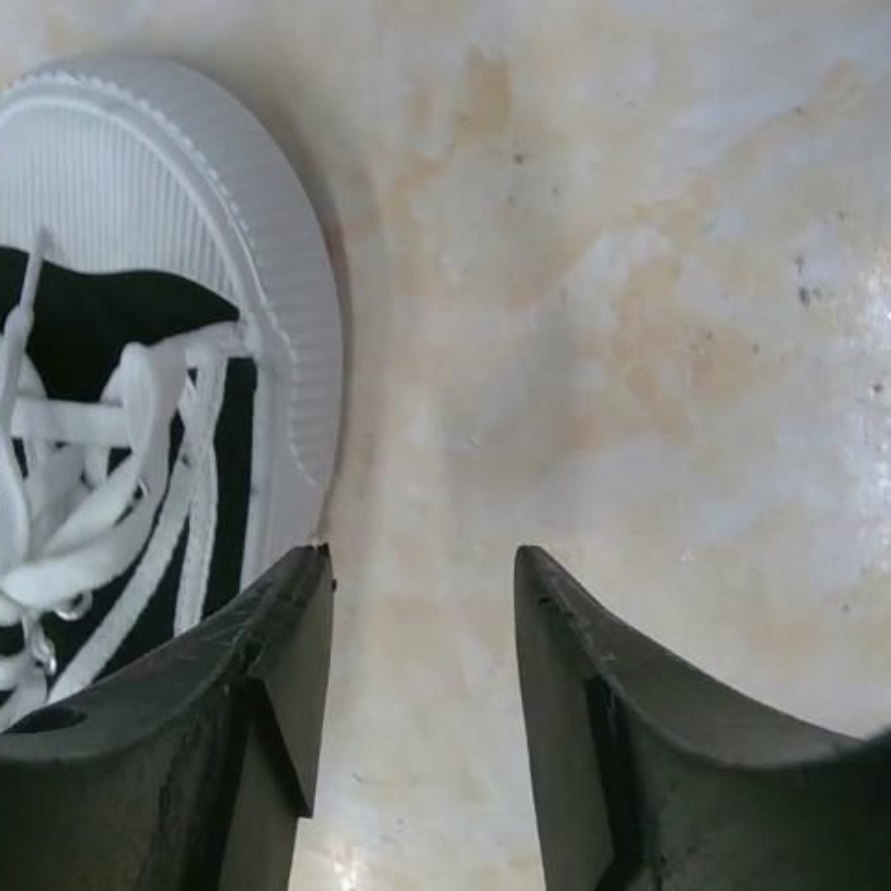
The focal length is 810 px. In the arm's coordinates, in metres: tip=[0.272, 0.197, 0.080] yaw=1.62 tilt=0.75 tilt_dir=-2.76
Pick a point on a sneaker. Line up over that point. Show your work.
Sneaker: pixel (140, 422)
Where the gripper would land: (493, 489)
Gap right in the picture ≈ -0.070 m
Gap up in the picture ≈ 0.020 m
Picture right, in the arm's axes = (cos(yaw), sin(yaw)) = (cos(1.62), sin(1.62)) = (-0.049, 0.999)
Picture up, in the arm's axes = (-sin(yaw), cos(yaw)) = (-0.999, -0.049)
Move = gap right · picture right + gap up · picture up = -0.070 · (-0.049, 0.999) + 0.020 · (-0.999, -0.049) = (-0.017, -0.071) m
Goal = tip + move = (0.272, 0.197) + (-0.017, -0.071) = (0.255, 0.126) m
Length of the move = √((-0.017)² + (-0.071)²) = 0.073 m
Lined up before the move (within 0.02 m)? 0.073 ≥ 0.02, so no
